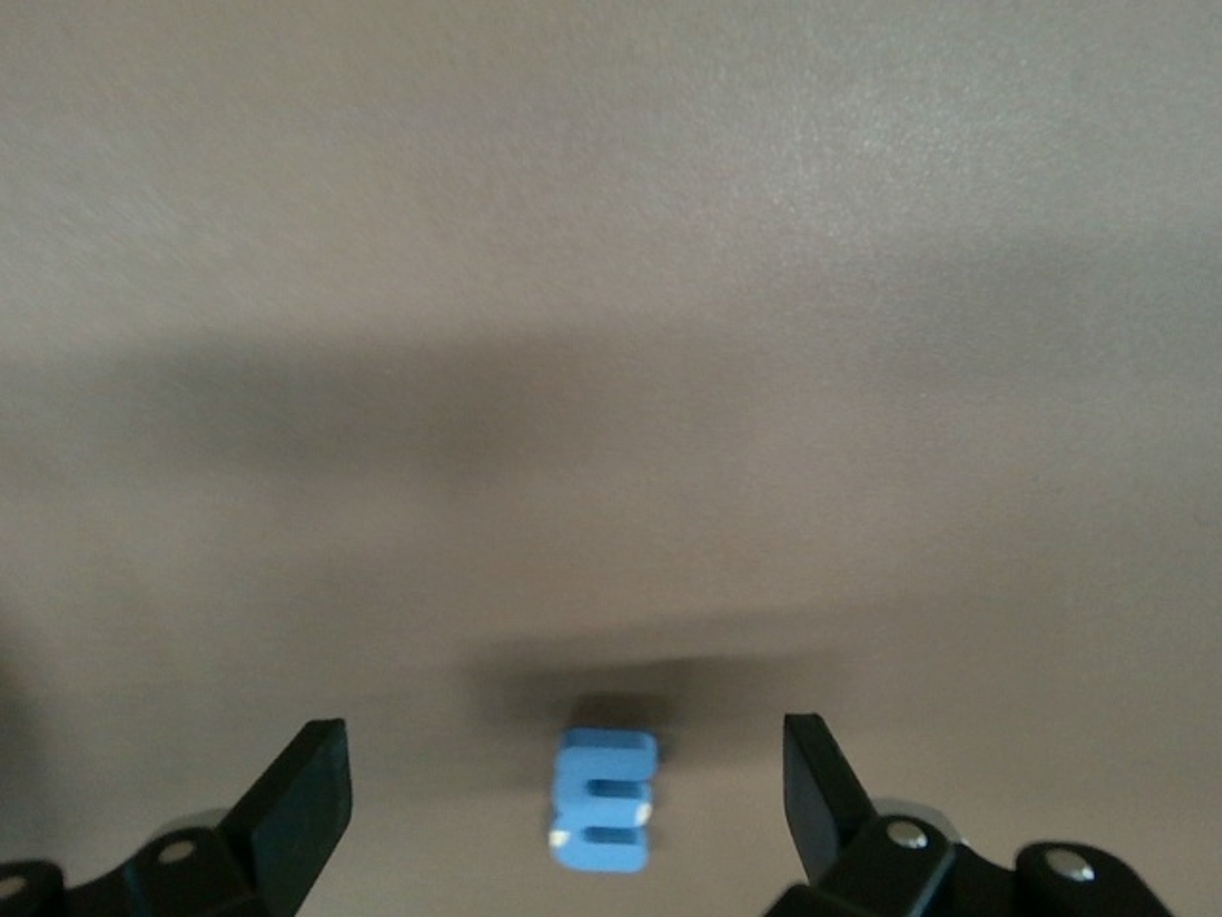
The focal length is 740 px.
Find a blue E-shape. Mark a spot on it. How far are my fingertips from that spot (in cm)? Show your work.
Where the fingertips would meet: pixel (566, 730), depth ≈ 16.4 cm
Blue E-shape: pixel (604, 765), depth ≈ 17.6 cm
Ahead = object depth − fingertip depth = 17.6 − 16.4 = 1.2 cm
Right of the fingertips ≈ 0.8 cm
Down from the fingertips ≈ 1.3 cm
Straight-line distance = √(ahead² + right² + down²) = √(1.2² + 0.8² + 1.3²) = 1.9 cm
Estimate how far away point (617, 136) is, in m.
0.149
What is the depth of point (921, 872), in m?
0.096
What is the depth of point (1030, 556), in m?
0.174
